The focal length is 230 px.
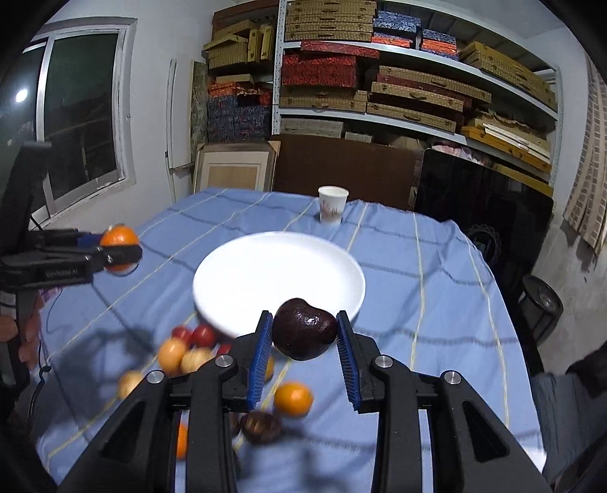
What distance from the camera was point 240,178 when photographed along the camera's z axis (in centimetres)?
142.9

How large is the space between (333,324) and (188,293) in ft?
1.017

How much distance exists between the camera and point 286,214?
61.3 centimetres

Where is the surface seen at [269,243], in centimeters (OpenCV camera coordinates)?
(-6.8, -2.9, 44.0)

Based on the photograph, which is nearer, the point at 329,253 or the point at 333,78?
the point at 329,253

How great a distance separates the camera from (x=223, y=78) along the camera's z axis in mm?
1283

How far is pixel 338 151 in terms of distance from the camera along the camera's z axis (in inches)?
49.76

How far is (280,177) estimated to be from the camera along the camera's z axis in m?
1.416

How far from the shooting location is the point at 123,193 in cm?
107.3

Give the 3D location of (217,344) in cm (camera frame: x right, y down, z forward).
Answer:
(-11.1, 11.0, 27.0)

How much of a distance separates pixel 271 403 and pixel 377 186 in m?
1.294

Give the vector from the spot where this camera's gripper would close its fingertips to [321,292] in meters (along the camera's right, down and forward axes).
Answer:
(0.025, 0.017, 0.230)

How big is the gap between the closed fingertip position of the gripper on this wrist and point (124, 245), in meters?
0.175

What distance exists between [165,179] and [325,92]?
47.06 inches

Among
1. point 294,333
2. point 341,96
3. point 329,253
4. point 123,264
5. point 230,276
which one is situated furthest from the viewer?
point 341,96

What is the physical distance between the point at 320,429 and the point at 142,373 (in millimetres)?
224

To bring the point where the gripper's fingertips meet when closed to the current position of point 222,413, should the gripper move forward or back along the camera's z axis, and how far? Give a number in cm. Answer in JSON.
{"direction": "back", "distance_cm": 7.7}

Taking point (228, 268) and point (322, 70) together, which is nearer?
point (228, 268)

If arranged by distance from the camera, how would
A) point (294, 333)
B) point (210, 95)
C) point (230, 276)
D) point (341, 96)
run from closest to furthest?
point (294, 333), point (230, 276), point (341, 96), point (210, 95)

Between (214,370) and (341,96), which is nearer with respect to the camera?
(214,370)

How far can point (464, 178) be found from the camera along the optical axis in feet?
3.289

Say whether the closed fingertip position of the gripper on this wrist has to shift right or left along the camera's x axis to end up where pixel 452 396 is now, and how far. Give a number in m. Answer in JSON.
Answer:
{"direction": "right", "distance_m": 0.045}

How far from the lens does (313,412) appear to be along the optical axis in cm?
20.7

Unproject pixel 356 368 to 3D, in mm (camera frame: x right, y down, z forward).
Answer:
(18, 39, 74)

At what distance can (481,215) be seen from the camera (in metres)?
1.043

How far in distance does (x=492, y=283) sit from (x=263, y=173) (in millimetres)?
1344

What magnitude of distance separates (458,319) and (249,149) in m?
1.464
